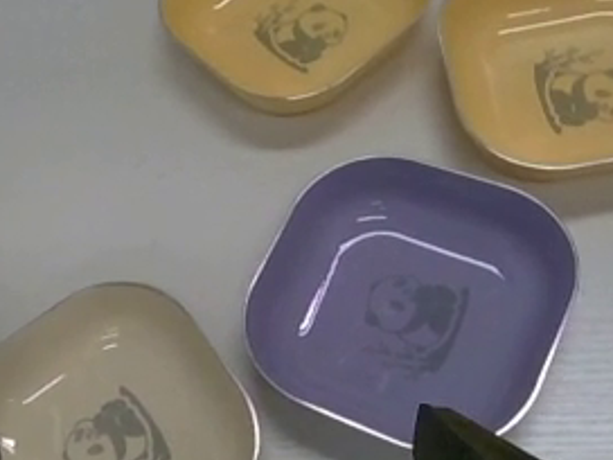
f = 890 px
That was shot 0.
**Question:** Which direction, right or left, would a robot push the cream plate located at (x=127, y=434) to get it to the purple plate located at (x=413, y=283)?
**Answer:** right

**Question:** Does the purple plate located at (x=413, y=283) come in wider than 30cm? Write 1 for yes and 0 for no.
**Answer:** 0

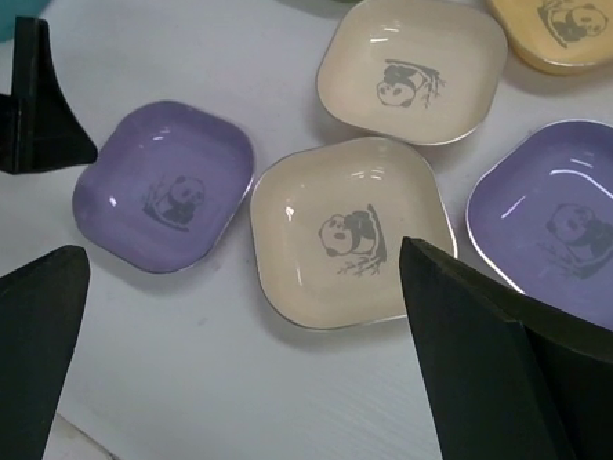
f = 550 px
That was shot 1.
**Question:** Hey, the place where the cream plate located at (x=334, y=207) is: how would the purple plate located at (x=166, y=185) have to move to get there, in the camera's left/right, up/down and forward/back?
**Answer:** right 14.5cm, down 1.8cm, back 4.1cm

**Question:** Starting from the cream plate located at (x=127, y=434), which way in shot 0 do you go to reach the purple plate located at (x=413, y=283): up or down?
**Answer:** up

